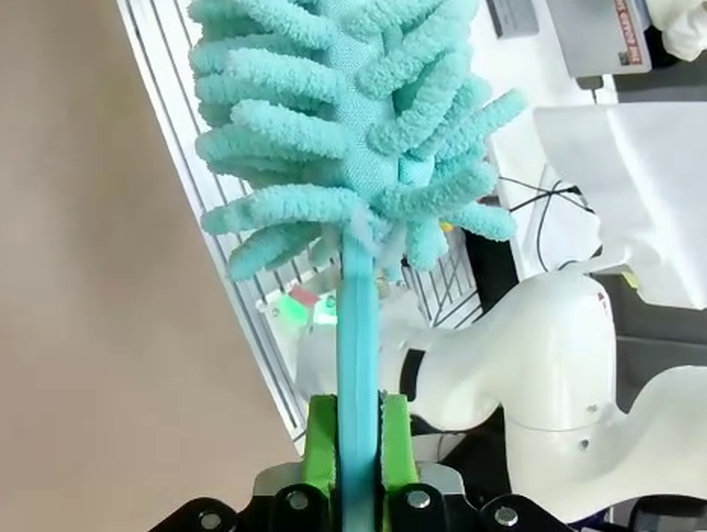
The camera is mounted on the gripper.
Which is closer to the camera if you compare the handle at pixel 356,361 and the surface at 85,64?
The handle at pixel 356,361 sits closer.

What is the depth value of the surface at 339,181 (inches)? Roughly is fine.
The depth is 5 in.

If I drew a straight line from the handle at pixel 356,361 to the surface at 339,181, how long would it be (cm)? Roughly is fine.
Straight line: 4 cm.

